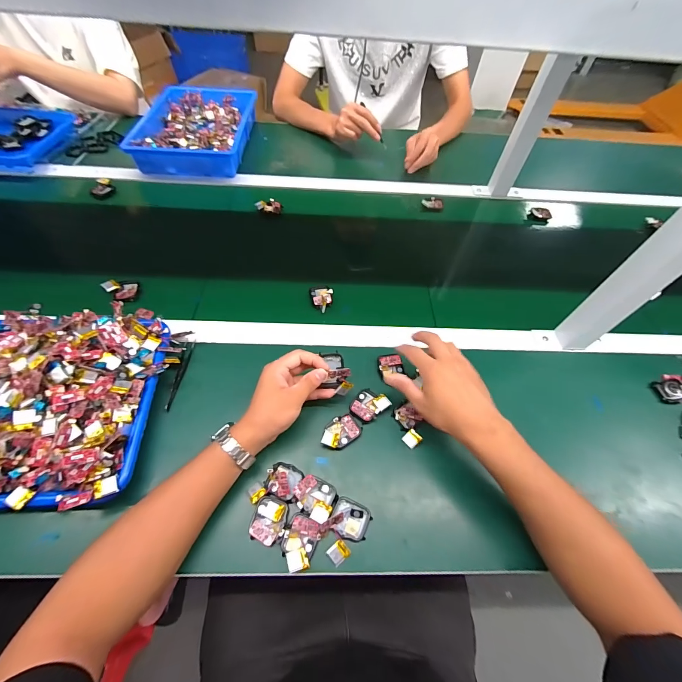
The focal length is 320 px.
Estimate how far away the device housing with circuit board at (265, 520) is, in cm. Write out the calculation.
Opposite edges: (276, 497), (261, 543)
Actual size parallel to the image plane ~ 5.7 cm
Apparent size = sqrt((276 - 261)**2 + (543 - 497)**2) = 48 px
Depth = focal length * actual size / apparent size = 320 * 5.7 / 48 = 38.0 cm
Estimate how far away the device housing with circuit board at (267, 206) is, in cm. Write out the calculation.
Opposite edges: (254, 205), (283, 207)
Actual size parallel to the image plane ~ 6.2 cm
Apparent size = sqrt((283 - 254)**2 + (207 - 205)**2) = 29 px
Depth = focal length * actual size / apparent size = 320 * 6.2 / 29 = 68.4 cm
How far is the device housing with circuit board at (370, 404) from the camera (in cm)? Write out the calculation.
Opposite edges: (354, 417), (384, 394)
Actual size parallel to the image plane ~ 5.3 cm
Apparent size = sqrt((384 - 354)**2 + (417 - 394)**2) = 38 px
Depth = focal length * actual size / apparent size = 320 * 5.3 / 38 = 44.6 cm
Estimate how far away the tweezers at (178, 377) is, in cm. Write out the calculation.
Opposite edges: (193, 343), (165, 409)
Actual size parallel to the image plane ~ 10.6 cm
Apparent size = sqrt((193 - 165)**2 + (409 - 343)**2) = 72 px
Depth = focal length * actual size / apparent size = 320 * 10.6 / 72 = 47.1 cm
